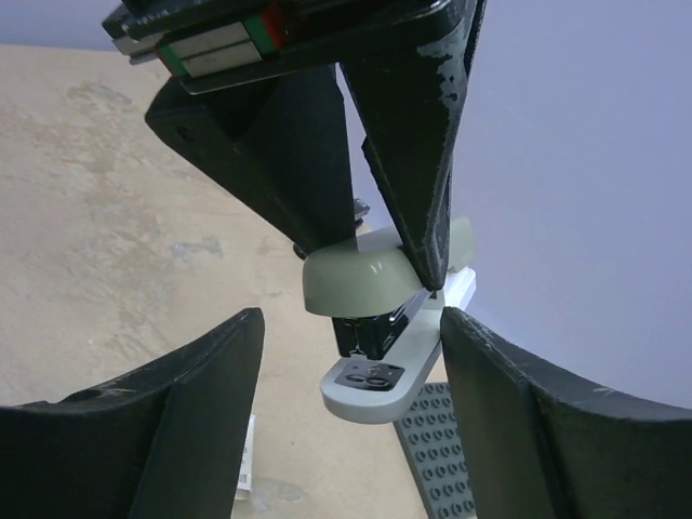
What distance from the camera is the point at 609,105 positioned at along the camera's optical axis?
1.557 ft

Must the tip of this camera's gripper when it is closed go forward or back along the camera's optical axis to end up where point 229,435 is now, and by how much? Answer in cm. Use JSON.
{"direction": "back", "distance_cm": 3.9}

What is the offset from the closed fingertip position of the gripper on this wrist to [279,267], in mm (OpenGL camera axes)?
(-81, 16, -318)

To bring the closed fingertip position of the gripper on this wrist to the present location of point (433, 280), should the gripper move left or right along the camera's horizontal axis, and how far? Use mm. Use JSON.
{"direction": "right", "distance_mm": 26}

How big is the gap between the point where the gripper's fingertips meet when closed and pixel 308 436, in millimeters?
235

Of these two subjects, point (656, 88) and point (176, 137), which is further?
point (656, 88)

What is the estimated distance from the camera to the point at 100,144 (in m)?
0.451

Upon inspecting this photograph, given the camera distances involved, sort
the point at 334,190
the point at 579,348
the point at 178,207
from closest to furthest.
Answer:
1. the point at 334,190
2. the point at 178,207
3. the point at 579,348

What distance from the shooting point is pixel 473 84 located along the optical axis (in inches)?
20.95

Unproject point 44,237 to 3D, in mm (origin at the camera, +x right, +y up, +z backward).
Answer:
(-254, 24, -345)

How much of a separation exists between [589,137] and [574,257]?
5.90 inches

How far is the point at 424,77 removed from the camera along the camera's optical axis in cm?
7.4

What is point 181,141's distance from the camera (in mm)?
106

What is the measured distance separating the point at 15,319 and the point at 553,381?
0.345m

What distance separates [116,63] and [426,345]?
635mm

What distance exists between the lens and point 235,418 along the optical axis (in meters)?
0.115

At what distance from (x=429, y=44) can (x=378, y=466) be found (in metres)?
0.359

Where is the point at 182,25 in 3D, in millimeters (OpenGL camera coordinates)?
(-32, 45, -79)

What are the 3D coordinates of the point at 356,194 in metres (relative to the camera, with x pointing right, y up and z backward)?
(0.003, 0.110, -0.651)

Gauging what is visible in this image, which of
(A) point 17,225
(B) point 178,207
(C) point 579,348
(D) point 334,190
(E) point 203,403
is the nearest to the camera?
(E) point 203,403

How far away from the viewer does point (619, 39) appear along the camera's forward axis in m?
0.450

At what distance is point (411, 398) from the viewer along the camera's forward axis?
0.130 m

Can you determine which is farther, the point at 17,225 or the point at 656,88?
the point at 656,88

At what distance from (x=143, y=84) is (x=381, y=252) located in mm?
596

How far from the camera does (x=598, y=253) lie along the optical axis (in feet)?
1.747

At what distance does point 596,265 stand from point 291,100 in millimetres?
536

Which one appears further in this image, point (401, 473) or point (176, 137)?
point (401, 473)
